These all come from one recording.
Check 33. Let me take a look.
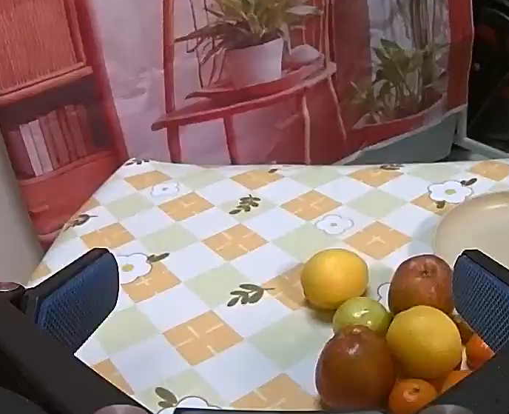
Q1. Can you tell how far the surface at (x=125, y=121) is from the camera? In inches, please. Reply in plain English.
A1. That's 39.9 inches.

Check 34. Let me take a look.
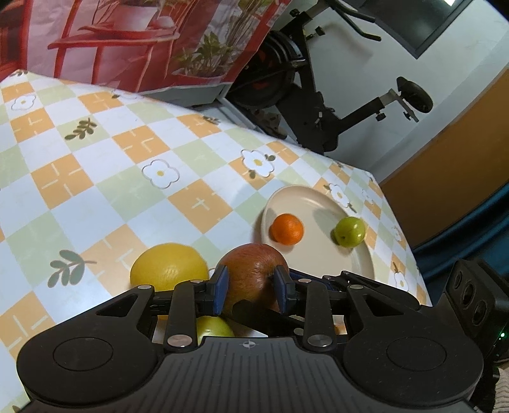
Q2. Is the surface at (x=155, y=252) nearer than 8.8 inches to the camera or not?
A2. yes

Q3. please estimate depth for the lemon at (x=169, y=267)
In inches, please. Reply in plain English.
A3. Looks like 5.9 inches.

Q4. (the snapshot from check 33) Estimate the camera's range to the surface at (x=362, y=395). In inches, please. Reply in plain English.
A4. That's 15.1 inches.

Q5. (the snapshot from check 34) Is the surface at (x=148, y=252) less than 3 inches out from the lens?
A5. no

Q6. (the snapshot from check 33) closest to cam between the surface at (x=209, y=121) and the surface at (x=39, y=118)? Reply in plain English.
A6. The surface at (x=39, y=118) is closer.

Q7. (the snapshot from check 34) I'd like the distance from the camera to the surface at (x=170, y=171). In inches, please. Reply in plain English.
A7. Close to 10.3 inches.

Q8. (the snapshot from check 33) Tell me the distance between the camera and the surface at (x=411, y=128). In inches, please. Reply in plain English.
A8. I'd say 57.4 inches.

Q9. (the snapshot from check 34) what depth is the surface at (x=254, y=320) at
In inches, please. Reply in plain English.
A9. Close to 5.7 inches.

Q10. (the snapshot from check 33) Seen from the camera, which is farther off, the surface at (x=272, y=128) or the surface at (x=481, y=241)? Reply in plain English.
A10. Farther: the surface at (x=272, y=128)

